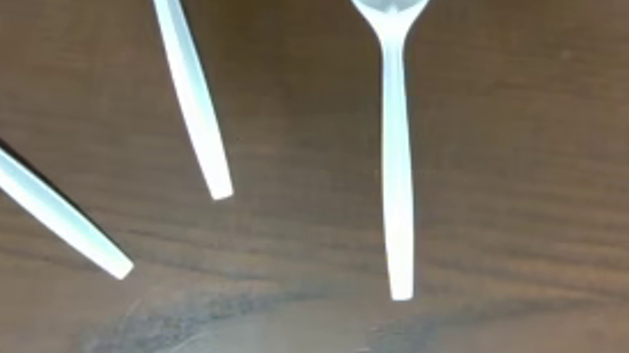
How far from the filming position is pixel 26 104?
29.1 cm

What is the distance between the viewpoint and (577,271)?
11.78 inches

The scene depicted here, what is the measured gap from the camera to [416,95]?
29.5 cm

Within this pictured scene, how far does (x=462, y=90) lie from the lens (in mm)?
295

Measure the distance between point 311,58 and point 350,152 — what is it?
0.040 m

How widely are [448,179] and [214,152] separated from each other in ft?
0.305

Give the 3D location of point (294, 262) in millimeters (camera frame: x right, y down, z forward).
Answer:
(-7, 33, 296)

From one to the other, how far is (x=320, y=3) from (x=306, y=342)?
134 millimetres

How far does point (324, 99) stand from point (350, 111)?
1.1cm

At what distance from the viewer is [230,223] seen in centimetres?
29.4

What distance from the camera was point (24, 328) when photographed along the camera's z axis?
0.965ft

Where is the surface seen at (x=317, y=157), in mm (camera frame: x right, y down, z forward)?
(2, -8, 294)

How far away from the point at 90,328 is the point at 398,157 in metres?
0.136

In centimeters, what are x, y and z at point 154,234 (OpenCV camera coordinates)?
(-6.1, 2.2, 29.4)

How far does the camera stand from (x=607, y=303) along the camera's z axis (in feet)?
0.985

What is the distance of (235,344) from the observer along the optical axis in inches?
11.67

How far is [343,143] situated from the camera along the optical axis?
294 millimetres

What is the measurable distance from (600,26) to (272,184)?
0.487ft
